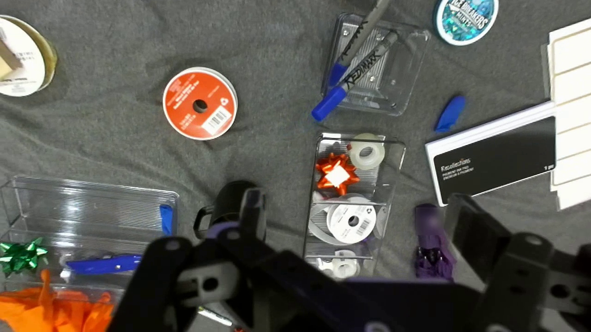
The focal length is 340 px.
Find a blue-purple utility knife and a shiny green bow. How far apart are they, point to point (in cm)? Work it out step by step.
Blue-purple utility knife: pixel (103, 263), depth ≈ 55.2 cm
Shiny green bow: pixel (23, 256), depth ≈ 52.9 cm
Offset in the image plane ≈ 11.4 cm
Depth offset = 55.2 - 52.9 = 2.3 cm
Straight-line distance = √(offset in the image plane² + depth offset²) = √(11.4² + 2.3²) = 11.6 cm
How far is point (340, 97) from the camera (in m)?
0.40
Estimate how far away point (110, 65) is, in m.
0.46
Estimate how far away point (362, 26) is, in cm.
36.3
